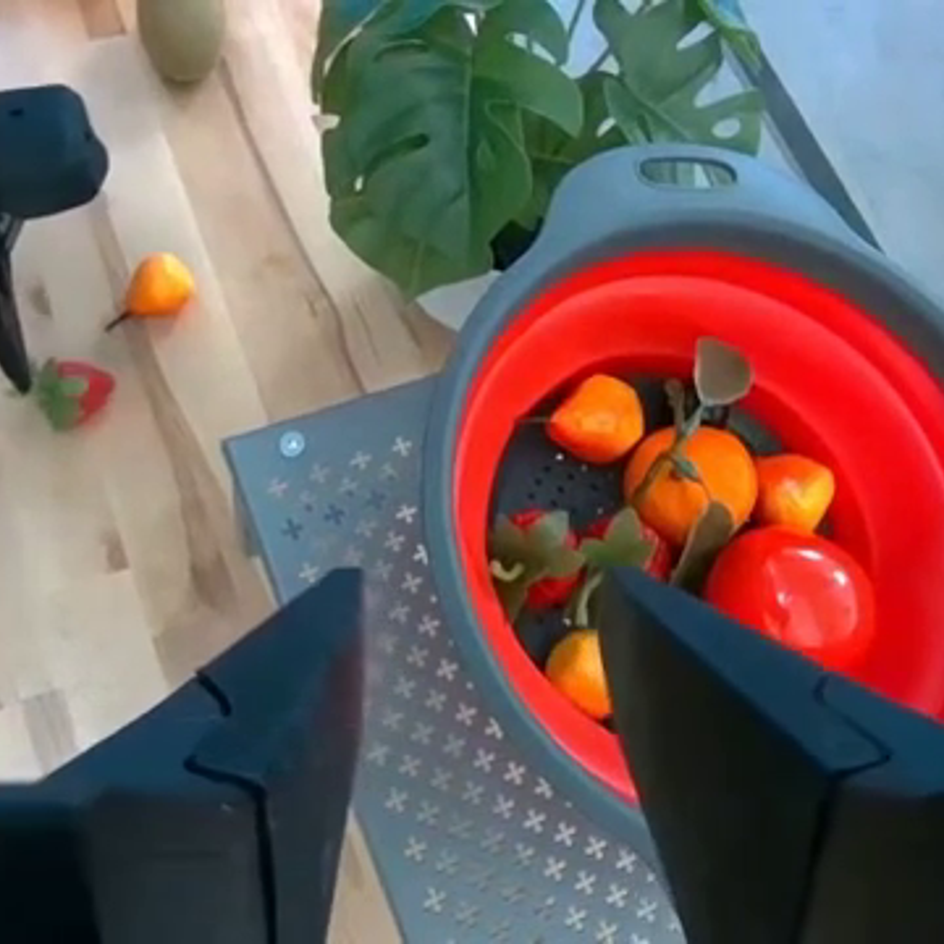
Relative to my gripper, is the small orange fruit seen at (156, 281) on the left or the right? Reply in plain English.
Looks like left.
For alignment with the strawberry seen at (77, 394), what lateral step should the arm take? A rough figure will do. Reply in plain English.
About 7 inches to the left.
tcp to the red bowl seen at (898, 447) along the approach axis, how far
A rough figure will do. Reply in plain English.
7 inches.
